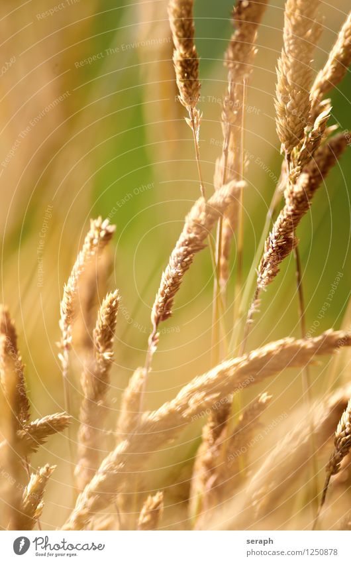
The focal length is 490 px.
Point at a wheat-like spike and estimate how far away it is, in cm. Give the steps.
Location: (97, 389)
Opposite edges: (81, 487), (112, 292)
Size in pixels = √((112 - 81)² + (487 - 292)²) = 197 px
Physical size ≈ 7.4 cm
Depth = focal length × physical size / size in pixels = 490 × 7.4 / 197 = 18.4 cm
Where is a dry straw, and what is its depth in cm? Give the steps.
Location: (193, 408)
Opposite edges: (63, 528), (342, 331)
Size in pixels = √((342 - 63)² + (528 - 331)²) = 342 px
Physical size ≈ 12.1 cm
Depth = focal length × physical size / size in pixels = 490 × 12.1 / 342 = 17.3 cm
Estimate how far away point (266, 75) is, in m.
0.219
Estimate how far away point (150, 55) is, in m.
0.218
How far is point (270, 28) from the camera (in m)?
0.216
